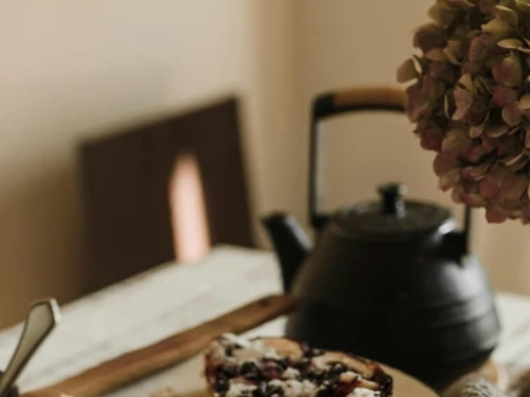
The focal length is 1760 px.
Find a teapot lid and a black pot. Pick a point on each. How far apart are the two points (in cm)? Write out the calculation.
Teapot lid: pixel (391, 216), depth ≈ 125.3 cm
Black pot: pixel (385, 273), depth ≈ 120.4 cm
Gap in the image plane ≈ 4.1 cm
Depth gap = 125.3 − 120.4 = 4.9 cm
Distance = √(gap in the image plane² + depth gap²) = √(4.1² + 4.9²) = 6.4 cm
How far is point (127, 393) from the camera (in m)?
1.18
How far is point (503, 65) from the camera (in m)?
1.07
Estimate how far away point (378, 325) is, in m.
1.20
